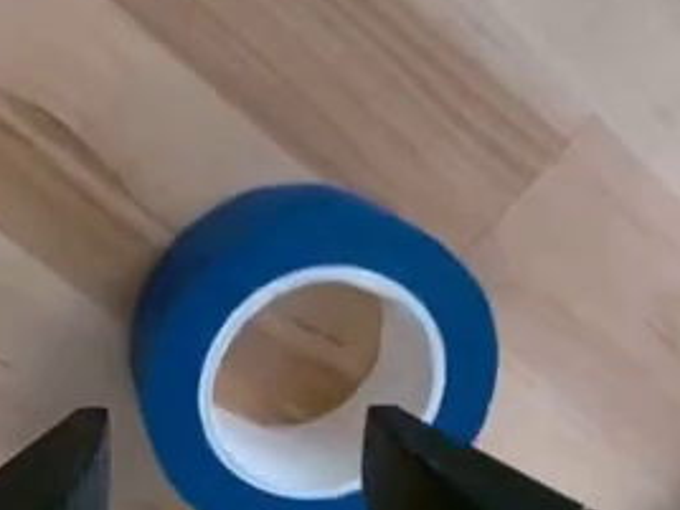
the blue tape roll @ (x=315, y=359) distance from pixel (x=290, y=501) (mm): 32
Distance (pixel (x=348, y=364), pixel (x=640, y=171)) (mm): 68
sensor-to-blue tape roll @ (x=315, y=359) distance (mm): 164
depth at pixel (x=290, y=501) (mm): 142
